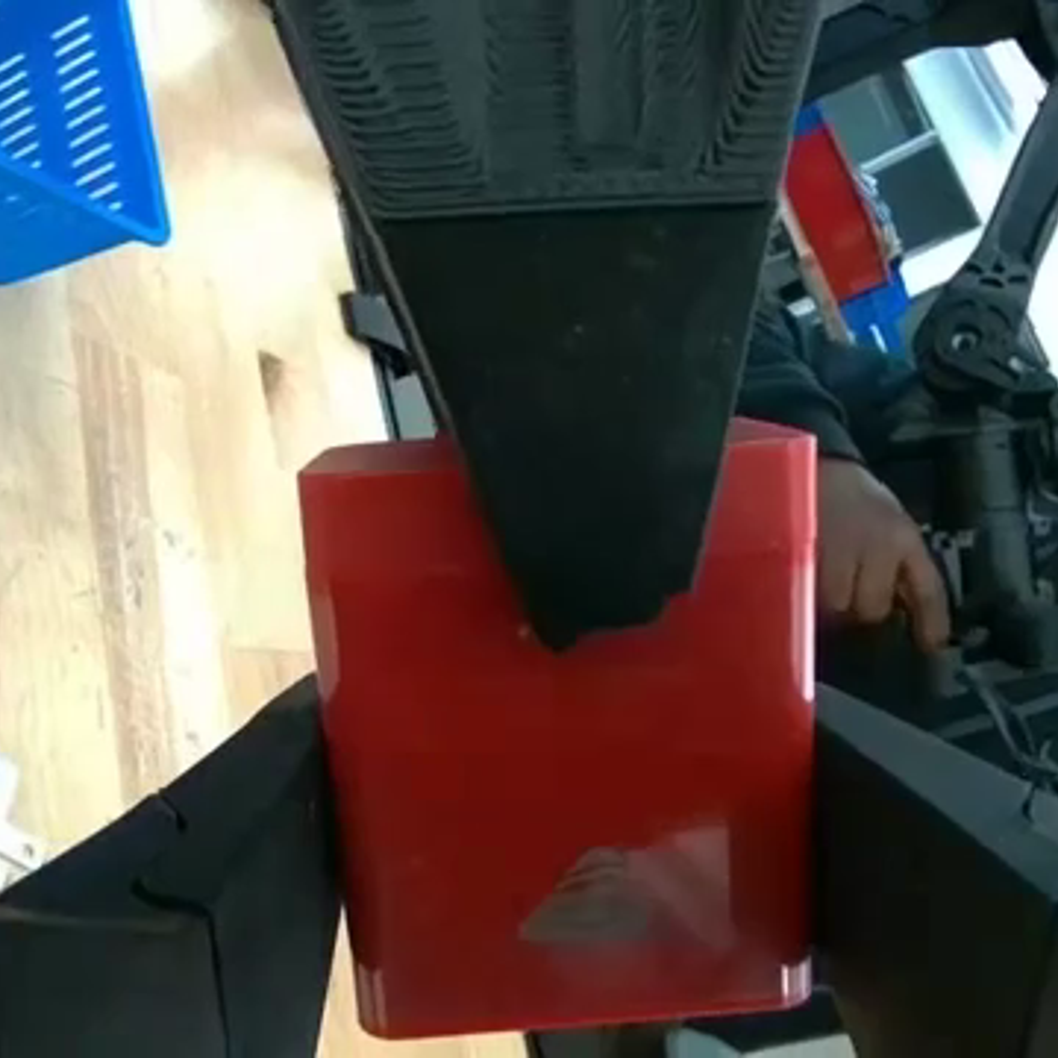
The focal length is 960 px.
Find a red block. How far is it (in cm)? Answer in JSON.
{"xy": [571, 789], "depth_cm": 8.8}
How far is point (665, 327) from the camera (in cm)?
7.2
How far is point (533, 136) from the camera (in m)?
0.07
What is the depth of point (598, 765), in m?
0.09
